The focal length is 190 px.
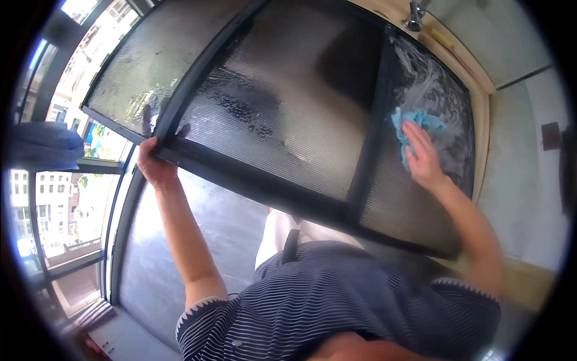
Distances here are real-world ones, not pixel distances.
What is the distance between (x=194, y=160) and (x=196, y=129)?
0.174 ft

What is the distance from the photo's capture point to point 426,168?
269mm

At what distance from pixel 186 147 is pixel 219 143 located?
5.6cm

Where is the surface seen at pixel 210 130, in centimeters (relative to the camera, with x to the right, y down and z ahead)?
(-12.7, -6.9, 26.6)

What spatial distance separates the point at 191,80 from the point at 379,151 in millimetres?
341

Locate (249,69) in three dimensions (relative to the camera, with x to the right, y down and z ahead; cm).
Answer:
(-7.4, -18.2, 28.1)

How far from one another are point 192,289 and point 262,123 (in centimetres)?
30.2

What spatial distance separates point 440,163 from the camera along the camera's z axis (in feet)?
1.074

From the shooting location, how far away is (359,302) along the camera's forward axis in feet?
0.573

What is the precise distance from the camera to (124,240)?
108.2 cm

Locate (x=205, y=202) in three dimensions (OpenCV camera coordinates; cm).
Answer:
(-62.3, 20.1, 122.8)

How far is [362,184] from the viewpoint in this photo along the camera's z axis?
0.913ft

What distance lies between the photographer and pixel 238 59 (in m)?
0.282

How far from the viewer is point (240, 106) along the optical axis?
0.272m

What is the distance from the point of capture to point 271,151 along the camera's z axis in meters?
0.270

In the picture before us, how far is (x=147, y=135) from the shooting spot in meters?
0.240
